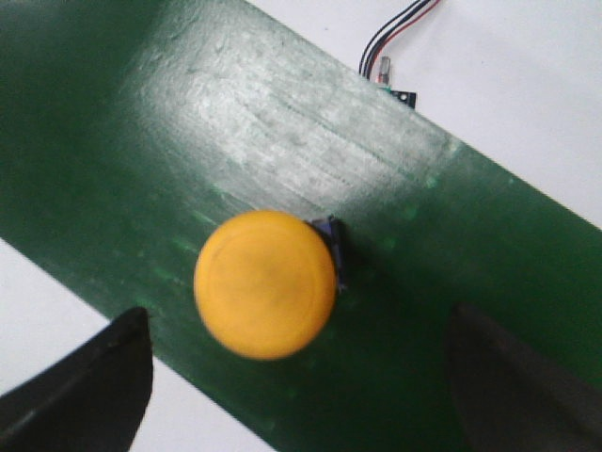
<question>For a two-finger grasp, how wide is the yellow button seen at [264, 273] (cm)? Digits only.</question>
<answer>3.7</answer>
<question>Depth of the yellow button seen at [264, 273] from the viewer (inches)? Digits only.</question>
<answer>4.6</answer>
